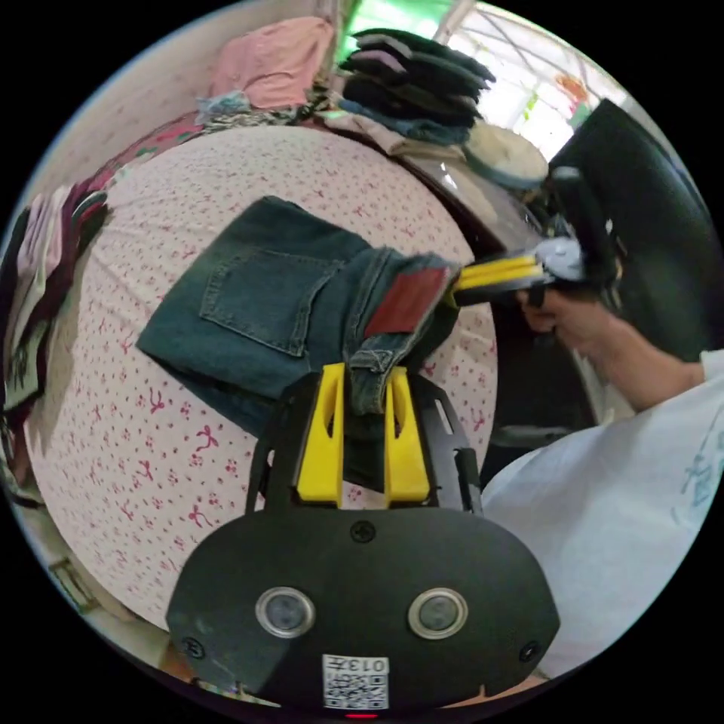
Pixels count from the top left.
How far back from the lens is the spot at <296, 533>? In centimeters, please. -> Approximately 4.4 centimeters.
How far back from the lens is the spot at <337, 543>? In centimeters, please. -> Approximately 4.3 centimeters.
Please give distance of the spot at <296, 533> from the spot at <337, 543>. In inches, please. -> Around 0.4 inches, point to point.
